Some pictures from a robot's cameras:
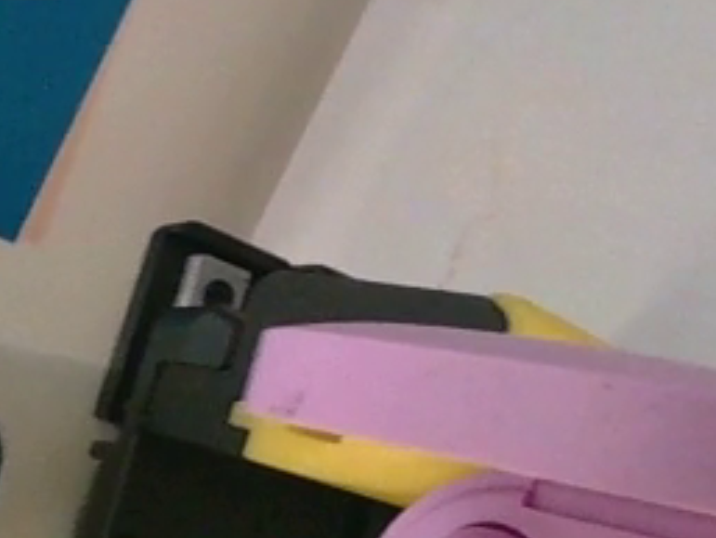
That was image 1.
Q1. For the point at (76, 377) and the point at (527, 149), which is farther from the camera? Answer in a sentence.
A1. The point at (527, 149) is further away.

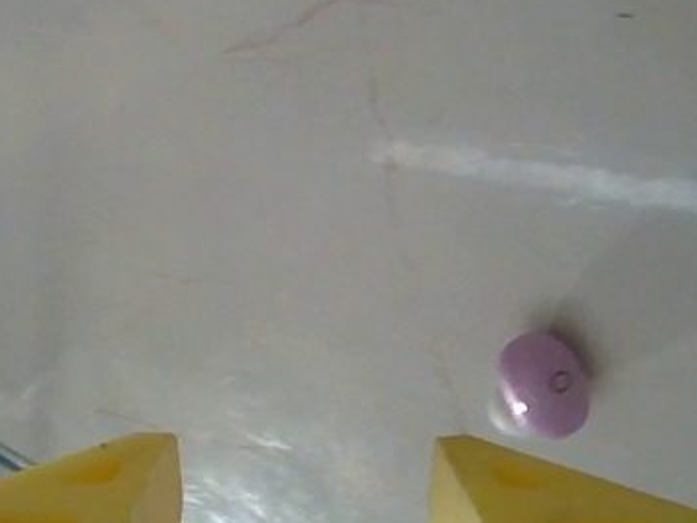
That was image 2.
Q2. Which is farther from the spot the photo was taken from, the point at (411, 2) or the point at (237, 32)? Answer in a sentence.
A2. It's the point at (237, 32).

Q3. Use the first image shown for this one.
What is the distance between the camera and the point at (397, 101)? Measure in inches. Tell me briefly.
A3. Depth: 27.4 inches.

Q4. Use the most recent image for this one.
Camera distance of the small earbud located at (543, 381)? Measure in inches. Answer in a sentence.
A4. It's 6.1 inches away.

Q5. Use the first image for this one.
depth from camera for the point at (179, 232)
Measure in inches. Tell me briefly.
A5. Somewhere near 7.0 inches.

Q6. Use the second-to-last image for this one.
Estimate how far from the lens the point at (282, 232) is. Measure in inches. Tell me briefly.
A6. Roughly 29.3 inches from the viewpoint.

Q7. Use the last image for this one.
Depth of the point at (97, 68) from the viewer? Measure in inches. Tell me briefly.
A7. 7.7 inches from the camera.

